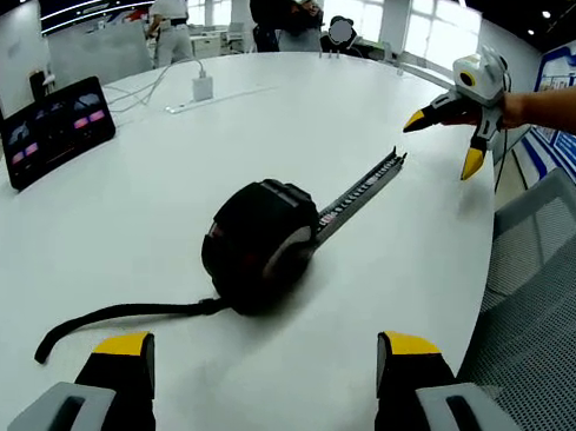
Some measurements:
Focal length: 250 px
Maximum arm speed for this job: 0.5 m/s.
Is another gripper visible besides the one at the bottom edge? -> Yes, at the upper right.
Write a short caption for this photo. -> Black tape measure on a white table
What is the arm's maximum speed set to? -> 0.5 m/s
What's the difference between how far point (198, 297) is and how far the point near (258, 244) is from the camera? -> About 45 millimeters.
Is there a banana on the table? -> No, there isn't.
